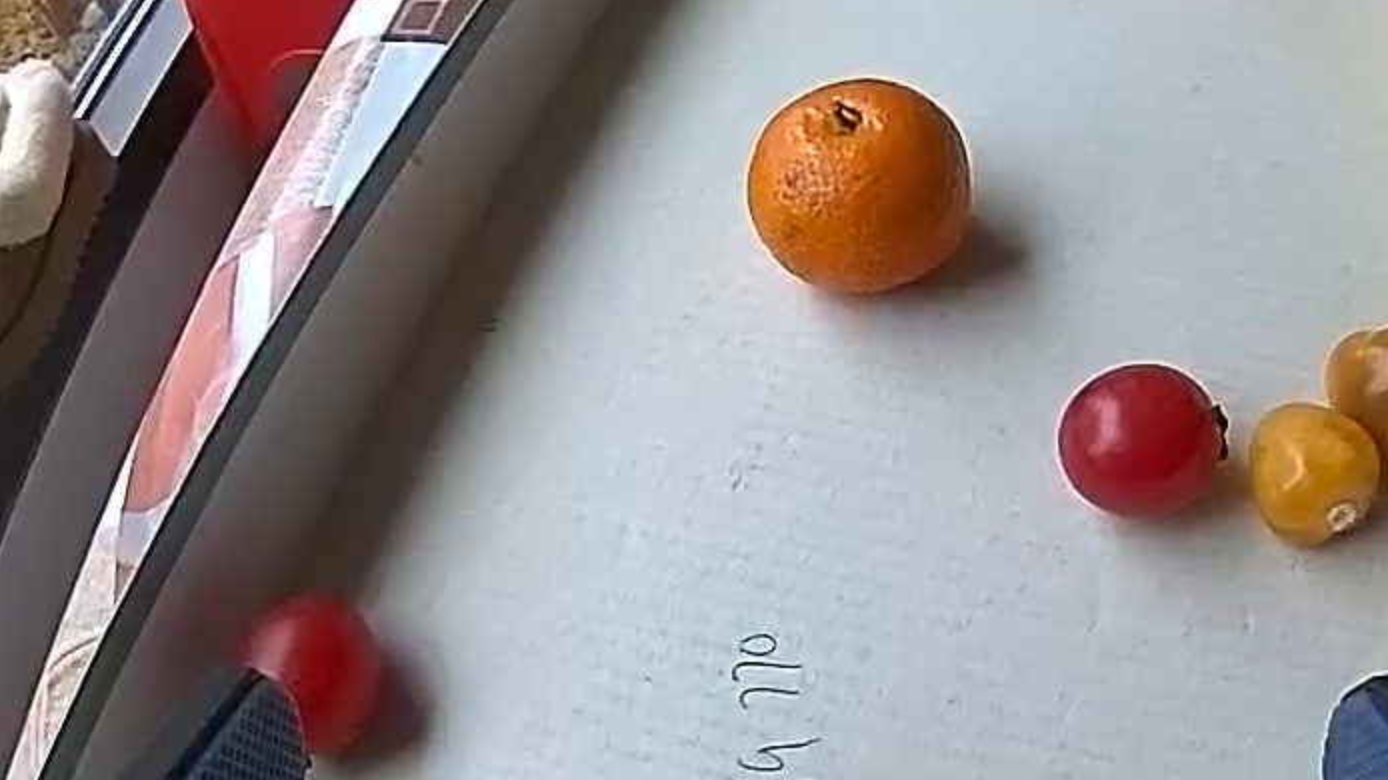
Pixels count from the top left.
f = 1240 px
**If a cursor that belongs on the orange at column 859, row 183 sat on the tomato at column 319, row 673 instead, which way would it be off, right or left?**
left

**If the camera rolled a full turn around its lens axis, which side of the image would the tomato at column 319, row 673 be on, left or right?**
left

